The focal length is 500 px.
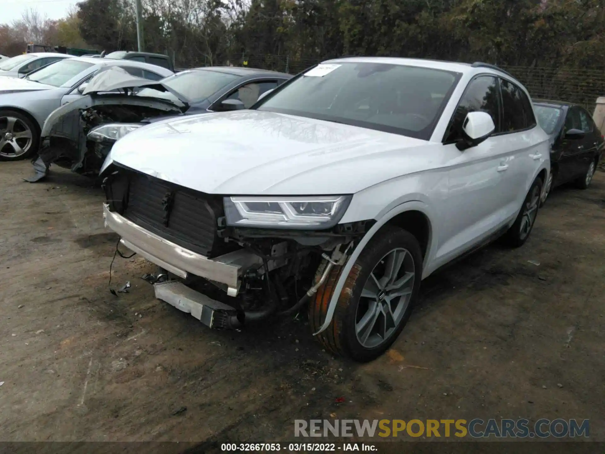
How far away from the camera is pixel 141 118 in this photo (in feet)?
20.5

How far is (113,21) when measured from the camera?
37.6 meters

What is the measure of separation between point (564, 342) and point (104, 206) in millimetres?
3347

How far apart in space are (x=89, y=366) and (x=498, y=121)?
3.56 metres

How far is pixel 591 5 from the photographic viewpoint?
14.8m

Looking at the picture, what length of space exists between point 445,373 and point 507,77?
2.94m

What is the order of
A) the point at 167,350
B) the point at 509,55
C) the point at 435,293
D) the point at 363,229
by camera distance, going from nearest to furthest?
the point at 363,229
the point at 167,350
the point at 435,293
the point at 509,55

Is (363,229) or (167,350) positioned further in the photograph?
(167,350)

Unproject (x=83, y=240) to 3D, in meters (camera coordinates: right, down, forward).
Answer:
(-2.09, 0.12, 4.80)

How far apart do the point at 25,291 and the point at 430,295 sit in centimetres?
314

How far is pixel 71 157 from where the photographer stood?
6035 mm

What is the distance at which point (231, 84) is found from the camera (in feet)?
22.3

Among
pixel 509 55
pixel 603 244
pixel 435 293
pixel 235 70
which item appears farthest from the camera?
pixel 509 55

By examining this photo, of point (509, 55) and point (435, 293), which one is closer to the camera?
point (435, 293)

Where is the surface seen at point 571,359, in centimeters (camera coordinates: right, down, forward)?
(181, 89, 339)

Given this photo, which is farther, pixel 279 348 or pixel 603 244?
pixel 603 244

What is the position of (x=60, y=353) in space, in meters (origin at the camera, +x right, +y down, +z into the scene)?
(-1.45, 0.76, 3.02)

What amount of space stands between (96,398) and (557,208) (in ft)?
22.8

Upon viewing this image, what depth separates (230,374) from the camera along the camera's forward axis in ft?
9.65

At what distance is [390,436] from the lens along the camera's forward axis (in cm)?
259

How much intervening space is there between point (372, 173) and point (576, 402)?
1.81m

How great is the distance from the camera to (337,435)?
2568mm

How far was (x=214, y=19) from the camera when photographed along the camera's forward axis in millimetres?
25891
